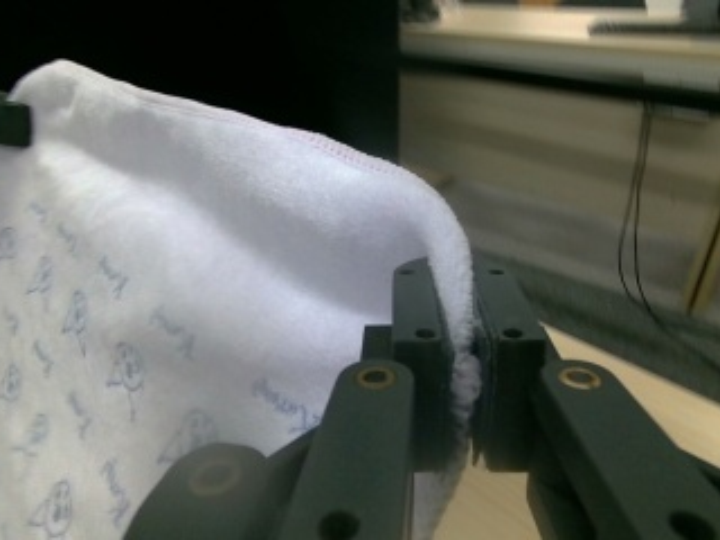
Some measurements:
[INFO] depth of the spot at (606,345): 1.32 metres
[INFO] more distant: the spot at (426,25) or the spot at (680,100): the spot at (426,25)
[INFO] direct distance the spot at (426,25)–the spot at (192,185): 1.52 metres
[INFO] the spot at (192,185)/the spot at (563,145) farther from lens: the spot at (563,145)
